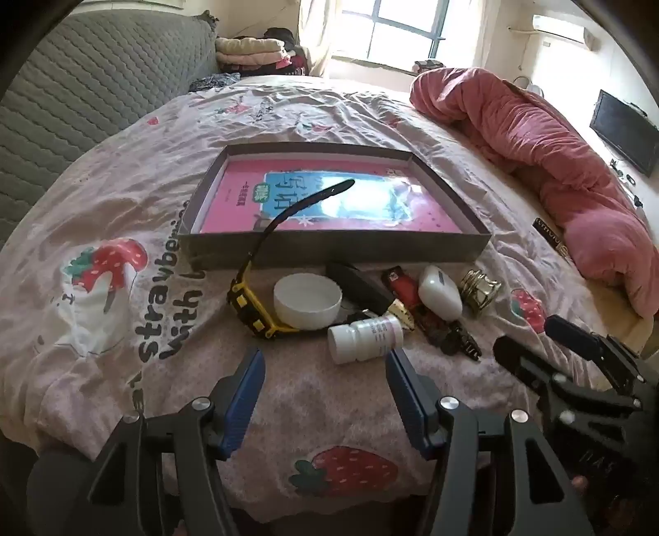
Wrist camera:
the spot at (337, 293) vs the spot at (183, 97), which is further away
A) the spot at (183, 97)
B) the spot at (337, 293)
A
Measure how far the spot at (374, 445) and the spot at (337, 293) are from each other.
A) 6 centimeters
B) 3 centimeters
C) 11 centimeters
D) 1 centimeter
C
I'm wondering how far the spot at (472, 460) is from the spot at (524, 361).
A) 8 centimeters
B) 5 centimeters
C) 3 centimeters
A
checking depth order, the spot at (472, 460) or the spot at (526, 311) nearer the camera?
A) the spot at (526, 311)
B) the spot at (472, 460)
B
Identify whichever of the spot at (524, 361) and the spot at (222, 136) lies farther from the camera.
A) the spot at (524, 361)
B) the spot at (222, 136)
B
Compute the depth of the spot at (374, 445) in camera coordinates.
A) 14 centimeters
B) 7 centimeters
A
From the spot at (222, 136), how far is the spot at (183, 97)?
A) 28 centimeters
B) 54 centimeters
C) 104 centimeters
B
